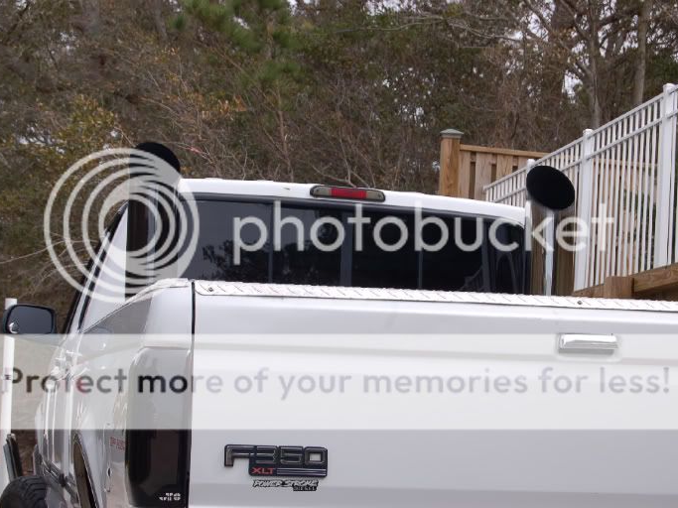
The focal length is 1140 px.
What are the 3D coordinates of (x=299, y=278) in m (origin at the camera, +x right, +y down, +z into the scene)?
(-0.16, 0.10, 4.50)

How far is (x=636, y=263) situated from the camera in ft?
27.4

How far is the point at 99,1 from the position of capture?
2839cm

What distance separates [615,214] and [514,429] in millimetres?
6152

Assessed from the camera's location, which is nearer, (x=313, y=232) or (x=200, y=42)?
(x=313, y=232)

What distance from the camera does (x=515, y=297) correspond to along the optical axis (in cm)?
307

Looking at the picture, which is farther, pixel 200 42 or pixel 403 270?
pixel 200 42

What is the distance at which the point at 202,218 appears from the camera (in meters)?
4.46

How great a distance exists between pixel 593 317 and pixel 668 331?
224 mm

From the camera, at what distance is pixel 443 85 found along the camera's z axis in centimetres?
2530

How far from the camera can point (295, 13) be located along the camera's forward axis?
89.1 feet

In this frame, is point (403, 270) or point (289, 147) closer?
point (403, 270)

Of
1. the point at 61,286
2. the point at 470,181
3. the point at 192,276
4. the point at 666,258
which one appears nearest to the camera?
the point at 192,276

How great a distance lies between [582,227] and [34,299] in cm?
1729

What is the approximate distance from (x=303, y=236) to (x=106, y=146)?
1729 centimetres

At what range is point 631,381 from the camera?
9.91 feet

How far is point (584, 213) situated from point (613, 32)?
15.0 m

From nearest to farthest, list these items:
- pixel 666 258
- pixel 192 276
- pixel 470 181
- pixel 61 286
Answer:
pixel 192 276, pixel 666 258, pixel 470 181, pixel 61 286

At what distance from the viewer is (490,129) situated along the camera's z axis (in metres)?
24.7

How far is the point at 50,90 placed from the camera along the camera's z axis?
2806 centimetres

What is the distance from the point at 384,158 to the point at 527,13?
4.15m

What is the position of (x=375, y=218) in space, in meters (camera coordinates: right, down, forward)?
(0.15, -0.14, 4.66)

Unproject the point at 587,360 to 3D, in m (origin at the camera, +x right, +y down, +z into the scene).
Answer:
(0.65, 0.28, 2.97)
